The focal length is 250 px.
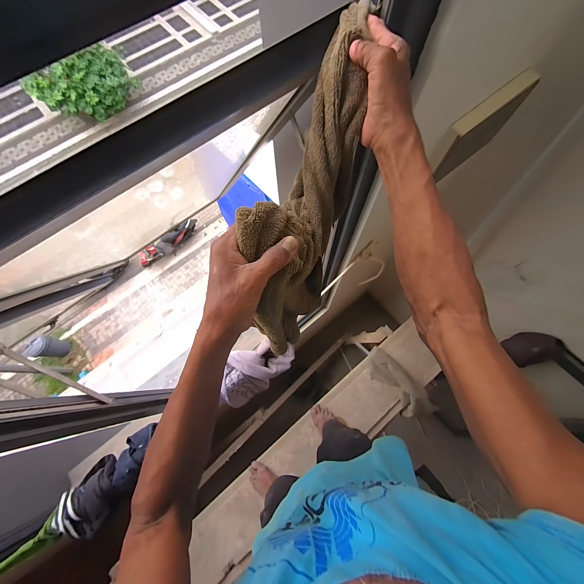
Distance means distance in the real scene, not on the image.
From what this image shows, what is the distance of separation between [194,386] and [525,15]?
3.404ft

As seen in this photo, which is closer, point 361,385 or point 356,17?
point 356,17

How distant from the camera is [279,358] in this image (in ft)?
3.446

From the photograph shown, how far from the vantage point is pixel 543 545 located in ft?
0.486

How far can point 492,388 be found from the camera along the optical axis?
21.9 centimetres

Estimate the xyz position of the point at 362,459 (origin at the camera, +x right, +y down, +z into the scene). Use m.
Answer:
(0.134, 0.321, 0.483)

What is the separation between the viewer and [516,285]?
113.1 cm

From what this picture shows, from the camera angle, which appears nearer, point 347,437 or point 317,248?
point 317,248

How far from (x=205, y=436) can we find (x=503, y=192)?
1.065 meters

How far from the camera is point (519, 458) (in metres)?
0.183

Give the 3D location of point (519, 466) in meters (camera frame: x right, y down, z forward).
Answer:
(0.164, 0.126, 0.182)

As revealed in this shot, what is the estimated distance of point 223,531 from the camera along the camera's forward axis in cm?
104.4

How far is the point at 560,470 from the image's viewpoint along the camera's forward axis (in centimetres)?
16.8

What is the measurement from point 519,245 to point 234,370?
1.241 meters

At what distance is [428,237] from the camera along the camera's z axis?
0.945 ft

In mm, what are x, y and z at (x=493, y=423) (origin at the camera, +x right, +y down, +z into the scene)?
(163, 106, 204)

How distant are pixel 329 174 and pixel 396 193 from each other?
98 millimetres

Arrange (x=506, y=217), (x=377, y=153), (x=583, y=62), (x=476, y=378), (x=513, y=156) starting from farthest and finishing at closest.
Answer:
(x=506, y=217) → (x=513, y=156) → (x=583, y=62) → (x=377, y=153) → (x=476, y=378)

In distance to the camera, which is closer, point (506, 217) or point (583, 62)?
point (583, 62)

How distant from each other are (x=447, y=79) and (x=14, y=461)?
7.556ft

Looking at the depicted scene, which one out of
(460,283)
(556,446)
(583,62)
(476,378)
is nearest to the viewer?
(556,446)

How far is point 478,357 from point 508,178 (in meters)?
0.856

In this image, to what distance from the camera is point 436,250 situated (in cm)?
28.5
